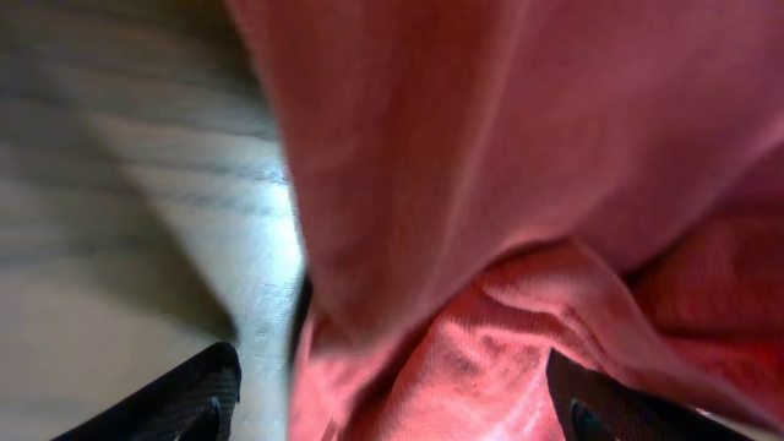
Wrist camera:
L/R of the red cloth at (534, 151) w.r.t. gripper: right
measured depth of the red cloth: 0.069 m
gripper-frame up/down to the red cloth: 0.053 m up
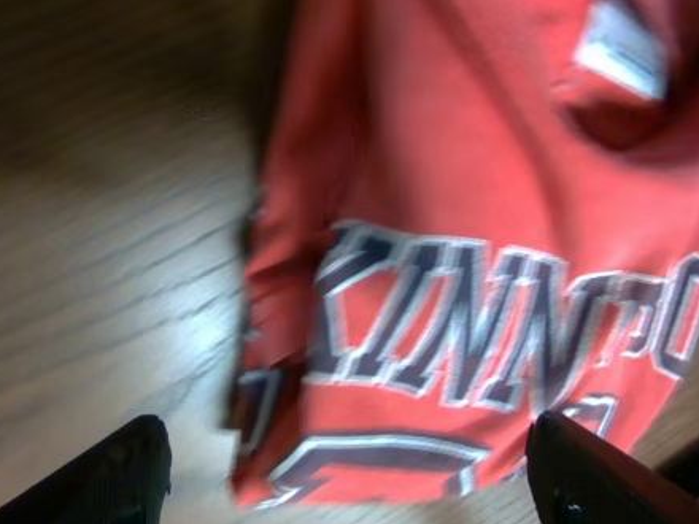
L/R of the red cloth at (493, 223) w.r.t. gripper: right
measured depth of the red cloth at (493, 223): 0.139 m
gripper-frame up/down to the red cloth at (493, 223): 0.020 m up
